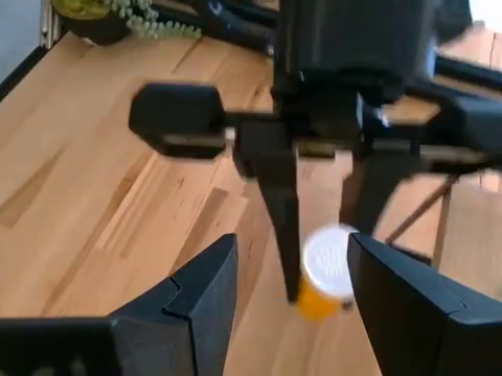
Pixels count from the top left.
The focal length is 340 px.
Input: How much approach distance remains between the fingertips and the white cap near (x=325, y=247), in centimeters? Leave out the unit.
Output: 0.9
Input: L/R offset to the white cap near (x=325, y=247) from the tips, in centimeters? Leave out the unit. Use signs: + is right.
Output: +1.1
